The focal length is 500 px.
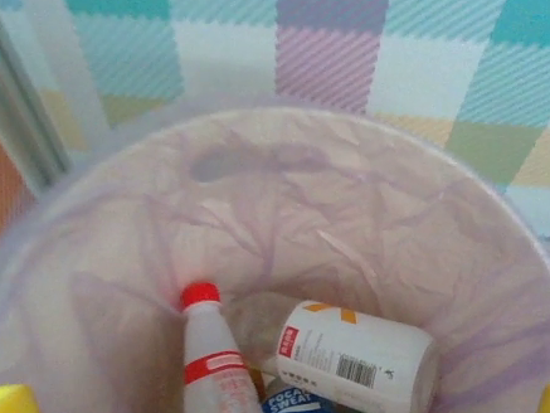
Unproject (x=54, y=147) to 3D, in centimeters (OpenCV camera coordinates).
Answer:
(-24.0, -6.3, 54.3)

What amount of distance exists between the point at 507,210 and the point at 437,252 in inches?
2.49

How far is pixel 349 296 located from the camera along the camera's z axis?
41.6 cm

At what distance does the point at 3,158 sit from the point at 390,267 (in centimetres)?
39.2

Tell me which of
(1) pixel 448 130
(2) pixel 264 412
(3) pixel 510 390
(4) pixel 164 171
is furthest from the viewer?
(1) pixel 448 130

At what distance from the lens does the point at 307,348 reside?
13.63 inches

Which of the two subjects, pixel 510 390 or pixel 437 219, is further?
pixel 437 219

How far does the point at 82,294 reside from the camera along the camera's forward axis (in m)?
0.267

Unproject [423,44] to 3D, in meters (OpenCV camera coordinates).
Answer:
(0.124, -0.135, 0.414)

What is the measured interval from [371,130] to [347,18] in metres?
0.155

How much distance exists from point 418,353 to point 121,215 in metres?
0.204

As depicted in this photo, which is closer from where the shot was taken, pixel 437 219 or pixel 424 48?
pixel 437 219

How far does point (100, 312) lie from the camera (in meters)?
0.290

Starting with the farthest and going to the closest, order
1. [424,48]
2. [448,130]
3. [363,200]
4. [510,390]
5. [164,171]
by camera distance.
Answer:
[448,130] > [424,48] > [363,200] > [164,171] > [510,390]

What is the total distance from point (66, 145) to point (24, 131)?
55 millimetres

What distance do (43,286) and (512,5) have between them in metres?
0.379

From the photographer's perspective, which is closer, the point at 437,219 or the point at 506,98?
the point at 437,219

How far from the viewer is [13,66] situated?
1.481ft

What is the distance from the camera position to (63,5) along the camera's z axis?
0.413 meters

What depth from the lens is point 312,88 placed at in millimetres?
463

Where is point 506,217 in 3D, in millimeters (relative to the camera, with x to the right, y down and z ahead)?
(122, 6, 256)

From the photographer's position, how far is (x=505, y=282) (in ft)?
0.853

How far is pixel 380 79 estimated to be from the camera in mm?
448
